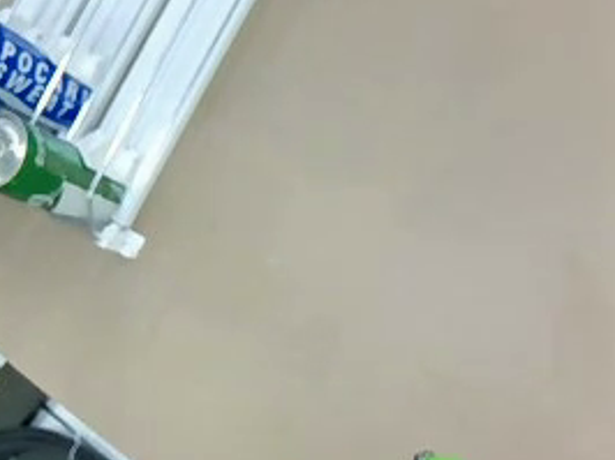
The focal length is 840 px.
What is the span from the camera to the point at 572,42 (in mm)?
552

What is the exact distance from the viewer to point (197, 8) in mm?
640

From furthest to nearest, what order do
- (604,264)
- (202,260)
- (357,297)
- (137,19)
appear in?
1. (137,19)
2. (202,260)
3. (357,297)
4. (604,264)

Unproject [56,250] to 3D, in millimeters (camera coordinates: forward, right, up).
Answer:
(649, -199, -17)

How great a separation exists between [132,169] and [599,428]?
383mm

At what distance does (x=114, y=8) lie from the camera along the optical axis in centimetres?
66.6

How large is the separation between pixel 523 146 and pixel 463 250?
80 mm

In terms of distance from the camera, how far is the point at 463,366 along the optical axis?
0.537m

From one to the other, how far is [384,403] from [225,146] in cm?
22.0

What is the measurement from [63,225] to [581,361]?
15.89 inches

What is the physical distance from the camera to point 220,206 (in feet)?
2.000

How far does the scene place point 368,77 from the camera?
0.593 metres

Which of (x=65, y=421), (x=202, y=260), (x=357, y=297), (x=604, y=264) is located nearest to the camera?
(x=604, y=264)

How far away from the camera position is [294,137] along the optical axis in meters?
0.602

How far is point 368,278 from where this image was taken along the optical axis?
0.567 meters

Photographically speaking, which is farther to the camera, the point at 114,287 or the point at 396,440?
the point at 114,287

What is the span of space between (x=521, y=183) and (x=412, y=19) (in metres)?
0.143

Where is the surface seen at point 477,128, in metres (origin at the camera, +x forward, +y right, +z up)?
(0.562, 0.116, 0.068)

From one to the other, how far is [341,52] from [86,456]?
17.44 inches

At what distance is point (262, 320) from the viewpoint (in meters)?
0.585

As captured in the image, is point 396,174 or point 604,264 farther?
point 396,174

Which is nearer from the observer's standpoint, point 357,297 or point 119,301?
point 357,297

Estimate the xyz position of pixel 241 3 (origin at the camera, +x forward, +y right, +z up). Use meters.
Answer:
(0.628, -0.048, 0.173)
